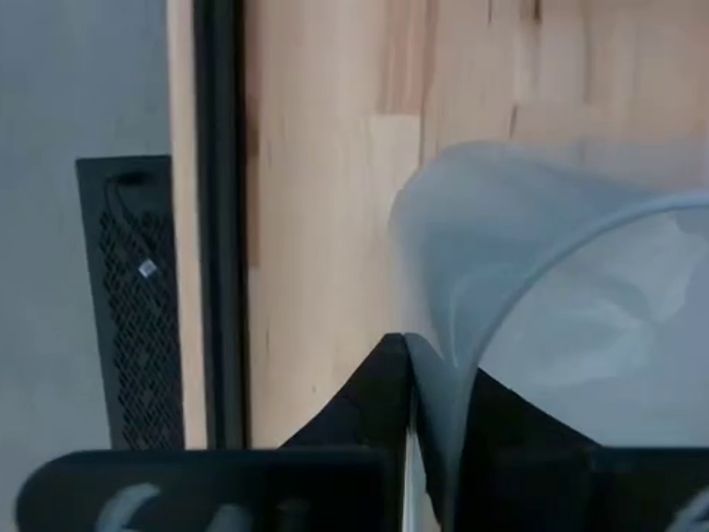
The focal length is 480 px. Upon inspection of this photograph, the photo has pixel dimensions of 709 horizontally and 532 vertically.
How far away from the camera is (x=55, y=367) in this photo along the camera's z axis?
1376 mm

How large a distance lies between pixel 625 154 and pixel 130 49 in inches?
48.51

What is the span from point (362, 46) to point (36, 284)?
142.2cm

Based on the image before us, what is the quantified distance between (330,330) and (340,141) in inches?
4.07

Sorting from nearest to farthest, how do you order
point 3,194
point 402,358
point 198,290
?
point 402,358
point 198,290
point 3,194

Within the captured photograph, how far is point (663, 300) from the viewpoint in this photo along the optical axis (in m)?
0.182

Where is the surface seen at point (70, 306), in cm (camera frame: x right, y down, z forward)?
(-78.5, 11.2, 132.4)

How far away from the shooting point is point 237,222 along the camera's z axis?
0.267 m

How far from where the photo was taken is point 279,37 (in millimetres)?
250

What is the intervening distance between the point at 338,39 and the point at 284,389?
19.5 cm

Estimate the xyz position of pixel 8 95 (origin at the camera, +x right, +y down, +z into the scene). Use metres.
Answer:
(-0.902, -0.444, 1.253)

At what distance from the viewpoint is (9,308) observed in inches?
54.13

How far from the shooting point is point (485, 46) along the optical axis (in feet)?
0.750

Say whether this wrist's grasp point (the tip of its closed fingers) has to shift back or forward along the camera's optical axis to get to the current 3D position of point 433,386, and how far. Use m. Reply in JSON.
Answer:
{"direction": "back", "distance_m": 0.027}

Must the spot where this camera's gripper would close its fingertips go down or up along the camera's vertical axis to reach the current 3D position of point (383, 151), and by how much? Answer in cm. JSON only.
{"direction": "up", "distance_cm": 7.9}

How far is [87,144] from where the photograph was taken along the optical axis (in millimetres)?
1220

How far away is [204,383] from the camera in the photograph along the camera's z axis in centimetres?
27.8

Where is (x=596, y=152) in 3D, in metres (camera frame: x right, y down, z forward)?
(0.114, -0.053, 0.224)

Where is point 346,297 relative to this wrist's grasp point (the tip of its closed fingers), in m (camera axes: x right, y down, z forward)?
(-0.016, -0.003, 0.156)

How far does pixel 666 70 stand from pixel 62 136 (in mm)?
1376

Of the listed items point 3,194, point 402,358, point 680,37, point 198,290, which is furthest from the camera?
point 3,194

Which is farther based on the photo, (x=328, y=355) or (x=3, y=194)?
(x=3, y=194)

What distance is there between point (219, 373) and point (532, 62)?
0.764 feet

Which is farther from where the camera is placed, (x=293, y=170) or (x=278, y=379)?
(x=278, y=379)

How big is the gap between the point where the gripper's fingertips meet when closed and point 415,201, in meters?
0.142

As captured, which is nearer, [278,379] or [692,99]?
[692,99]

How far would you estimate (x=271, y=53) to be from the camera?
0.829 feet
